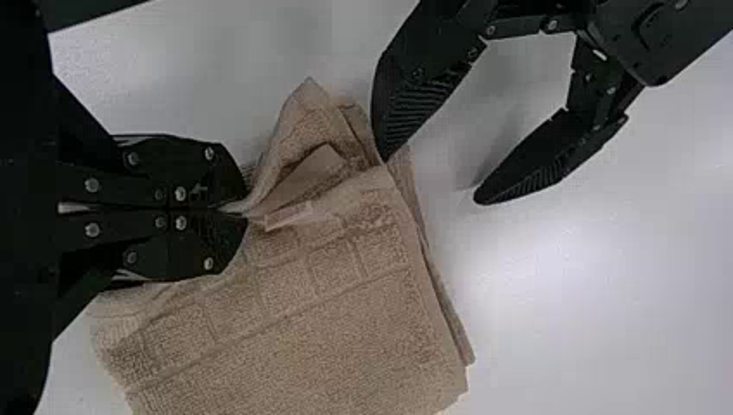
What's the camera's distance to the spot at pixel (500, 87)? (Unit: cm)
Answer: approx. 25.1cm
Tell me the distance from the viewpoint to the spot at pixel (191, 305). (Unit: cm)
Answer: approx. 20.7cm
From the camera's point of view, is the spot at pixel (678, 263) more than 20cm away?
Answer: yep
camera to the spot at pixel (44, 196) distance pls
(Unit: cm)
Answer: approx. 9.6cm
